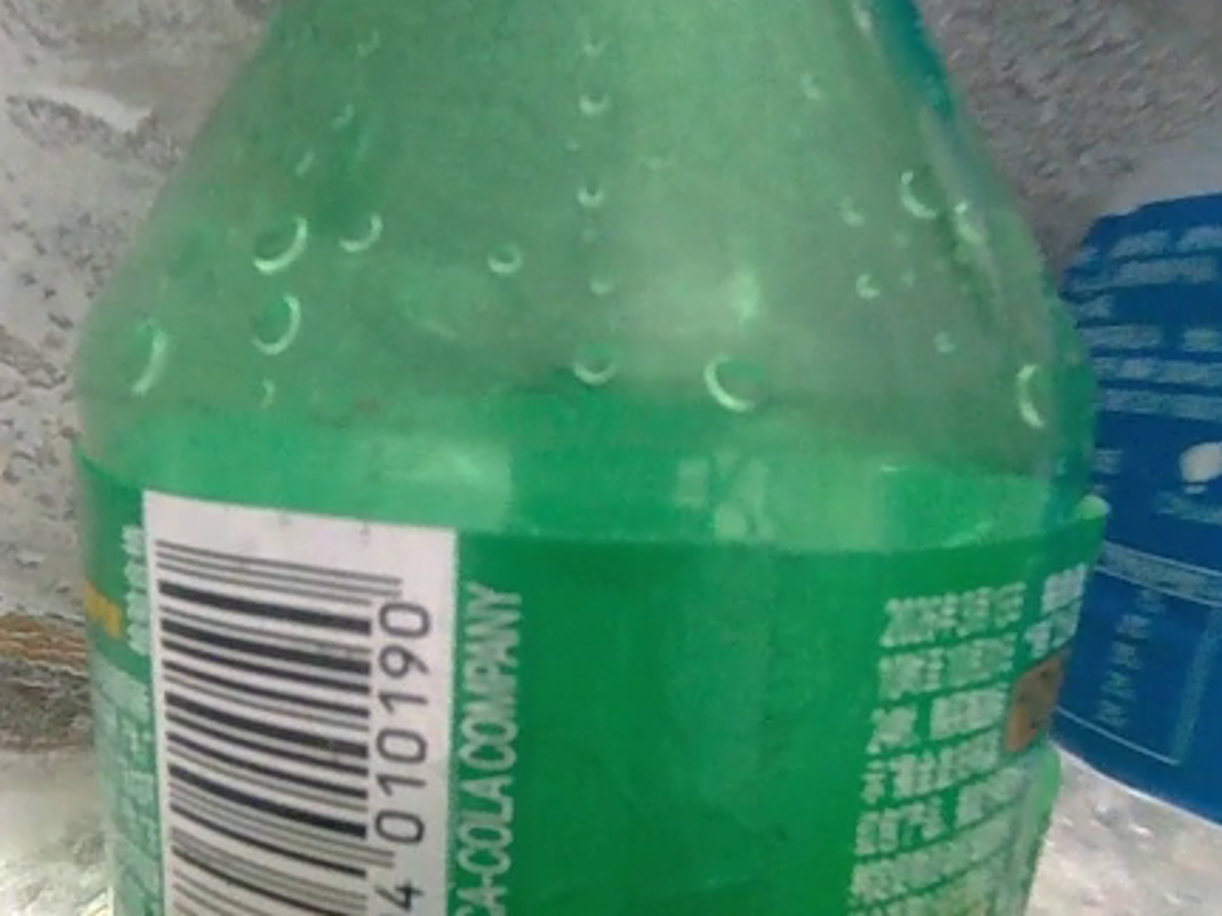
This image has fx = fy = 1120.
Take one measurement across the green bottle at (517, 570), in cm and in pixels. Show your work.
Real size ≈ 5.6 cm
Opposite edges: (86, 570), (1087, 570)
Apparent size = 1087 - 86 = 1001 px
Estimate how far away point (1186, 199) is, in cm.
8.7
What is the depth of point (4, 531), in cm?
9.9
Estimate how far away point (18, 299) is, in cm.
9.5
